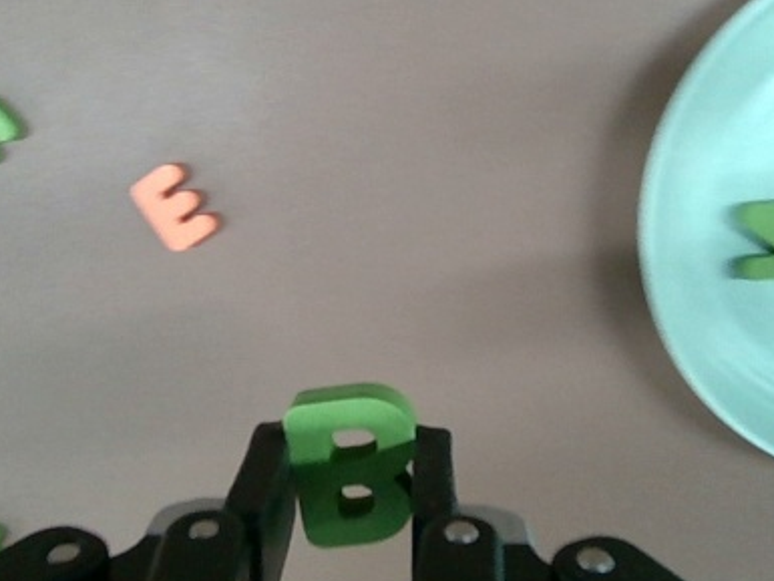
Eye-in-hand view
Question: Would a 1 centimetre slot accommodate the orange letter widthwise?
Answer: No.

Question: How long is the orange letter in actual size?
Answer: 3 centimetres.

Question: how far apart the mint green plate seen at (696, 312) and the orange letter seen at (171, 210)
Answer: 20 centimetres.

